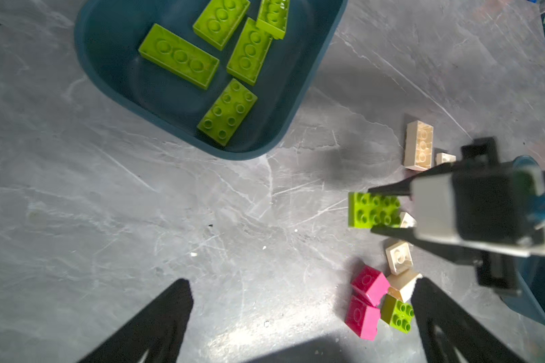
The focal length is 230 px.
In the camera on the hand, the pink square at 363,315 is how much up or down from the gripper center line? Down: 176 millimeters.
In the camera on the hand, the small green brick at 165,48 is how much up or down from the gripper center line? Up: 80 millimeters.
The small green brick at 165,48, left or right of the fingertips, and how much? Left: 135 millimeters.
What's the range from the camera to the pink square at 363,315? 260 millimeters.
Along the approach direction, how far is the small green brick at 165,48 past the fingertips? 186 millimeters.
On which side, left or right, of the fingers is the pink square at 363,315? Right.
